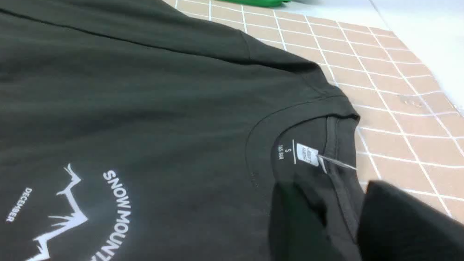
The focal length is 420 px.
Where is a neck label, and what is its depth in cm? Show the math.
Position in the image: (307, 153)
Edges: (296, 150), (318, 158)
Size in the image = √((318 - 296)² + (158 - 150)²) = 23 px
True size ≈ 2.0 cm
Distance from the camera = focal length · true size / size in the image = 420 · 2.0 / 23 = 36.5 cm
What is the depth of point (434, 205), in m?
0.350
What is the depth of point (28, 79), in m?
0.390
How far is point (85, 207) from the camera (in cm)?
28.9
